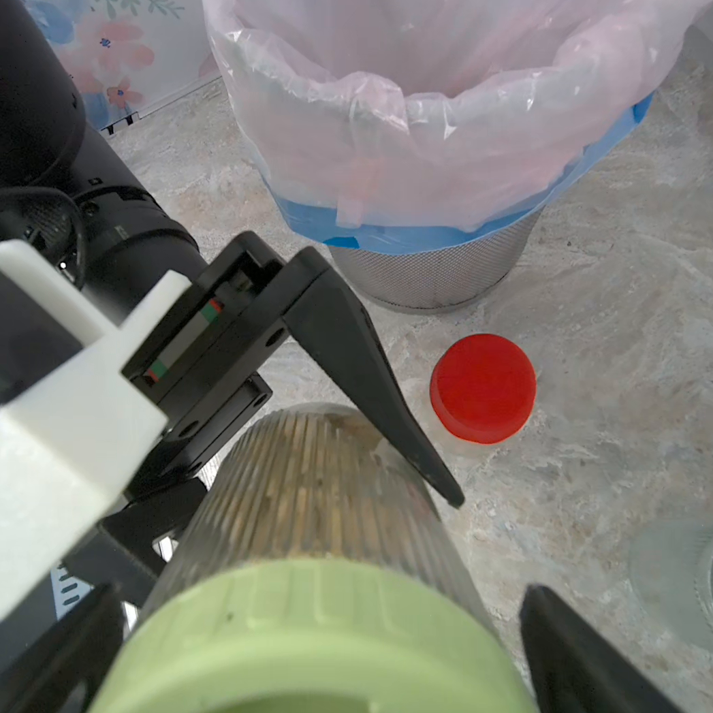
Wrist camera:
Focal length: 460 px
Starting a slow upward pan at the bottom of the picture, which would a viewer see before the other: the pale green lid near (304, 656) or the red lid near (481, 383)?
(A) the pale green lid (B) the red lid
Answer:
(A) the pale green lid
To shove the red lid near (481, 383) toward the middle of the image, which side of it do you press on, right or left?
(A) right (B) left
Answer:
(A) right
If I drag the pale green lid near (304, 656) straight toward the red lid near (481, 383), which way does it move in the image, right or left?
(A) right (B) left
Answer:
(A) right
